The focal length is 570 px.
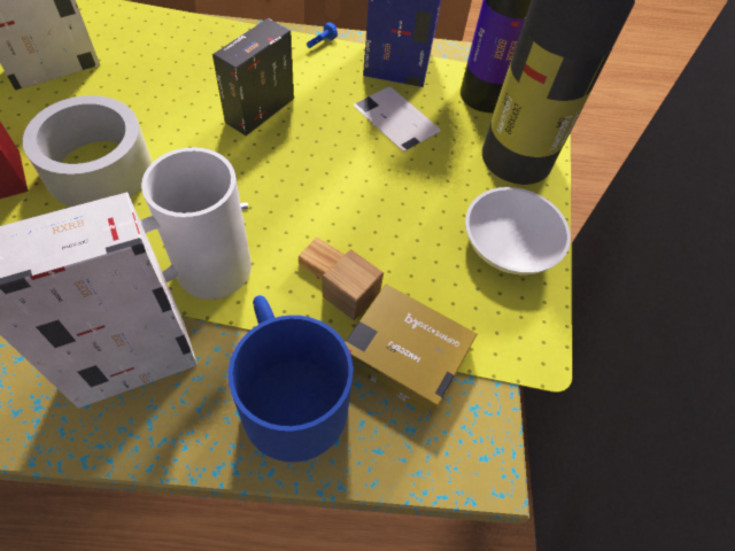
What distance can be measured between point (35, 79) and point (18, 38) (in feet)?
0.16

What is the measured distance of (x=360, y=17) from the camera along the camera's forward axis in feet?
3.29

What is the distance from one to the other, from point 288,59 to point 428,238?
0.23m

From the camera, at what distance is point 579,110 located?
1.690 ft

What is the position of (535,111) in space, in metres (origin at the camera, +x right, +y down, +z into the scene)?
(0.149, -0.145, 0.507)

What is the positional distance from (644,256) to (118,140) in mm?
672

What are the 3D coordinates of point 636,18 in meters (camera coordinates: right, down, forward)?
(0.963, -0.918, 2.043)

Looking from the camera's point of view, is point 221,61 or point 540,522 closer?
point 221,61

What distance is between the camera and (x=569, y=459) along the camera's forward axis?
0.97 meters

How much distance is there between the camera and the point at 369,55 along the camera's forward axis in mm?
630

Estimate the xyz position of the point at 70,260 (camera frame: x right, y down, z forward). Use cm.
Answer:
(-15.9, -0.8, 30.6)

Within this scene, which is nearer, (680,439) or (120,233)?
(120,233)

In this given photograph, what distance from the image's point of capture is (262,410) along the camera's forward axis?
43.7 centimetres

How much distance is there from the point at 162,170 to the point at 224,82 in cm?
16.4

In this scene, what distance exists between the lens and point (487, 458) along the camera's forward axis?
434 millimetres

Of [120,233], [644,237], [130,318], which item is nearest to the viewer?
[120,233]

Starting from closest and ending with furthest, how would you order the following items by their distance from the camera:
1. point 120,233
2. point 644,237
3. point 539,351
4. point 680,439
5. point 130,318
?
point 120,233
point 130,318
point 539,351
point 680,439
point 644,237

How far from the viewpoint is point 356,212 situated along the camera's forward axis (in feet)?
1.80

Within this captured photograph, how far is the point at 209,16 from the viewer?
69.4 centimetres

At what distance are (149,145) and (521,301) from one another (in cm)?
39.5

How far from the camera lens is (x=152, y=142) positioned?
22.76 inches

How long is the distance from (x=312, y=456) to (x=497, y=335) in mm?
185

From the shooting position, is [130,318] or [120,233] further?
[130,318]
